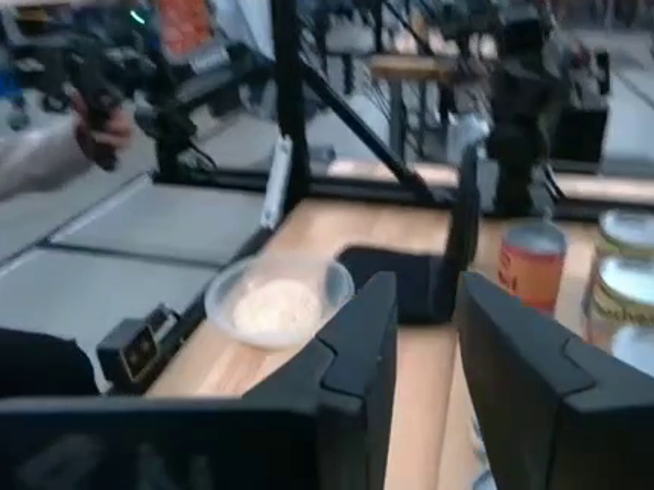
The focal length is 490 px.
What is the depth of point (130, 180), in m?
3.19
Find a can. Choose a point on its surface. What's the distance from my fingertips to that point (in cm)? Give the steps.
Where the fingertips would meet: pixel (433, 299), depth: about 10.9 cm
Can: pixel (534, 239), depth: about 48.2 cm
Forward = object depth - fingertip depth = 48.2 - 10.9 = 37.3 cm
Right of the fingertips: about 13.6 cm
Down from the fingertips: about 0.5 cm
Total distance = sqrt(forward^2 + right^2 + down^2) = sqrt(37.3^2 + 13.6^2 + 0.5^2) = 39.7 cm
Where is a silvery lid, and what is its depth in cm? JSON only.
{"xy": [642, 282], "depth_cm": 38.6}
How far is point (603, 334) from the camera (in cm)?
38.5
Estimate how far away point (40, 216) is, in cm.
268.5
